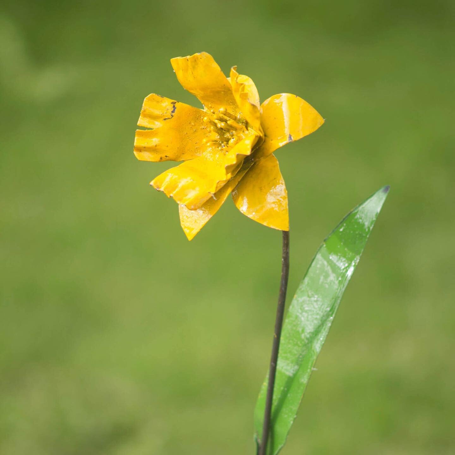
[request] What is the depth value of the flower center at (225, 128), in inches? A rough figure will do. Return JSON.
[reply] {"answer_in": 17}
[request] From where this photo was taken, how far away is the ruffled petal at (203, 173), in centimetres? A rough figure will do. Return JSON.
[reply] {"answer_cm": 42}
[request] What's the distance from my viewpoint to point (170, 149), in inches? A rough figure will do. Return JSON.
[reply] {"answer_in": 17}
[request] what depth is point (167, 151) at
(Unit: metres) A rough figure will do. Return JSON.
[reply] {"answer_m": 0.42}
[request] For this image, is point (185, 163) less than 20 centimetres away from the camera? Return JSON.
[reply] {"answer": false}
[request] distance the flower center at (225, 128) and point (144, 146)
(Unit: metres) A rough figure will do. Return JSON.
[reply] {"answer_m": 0.04}
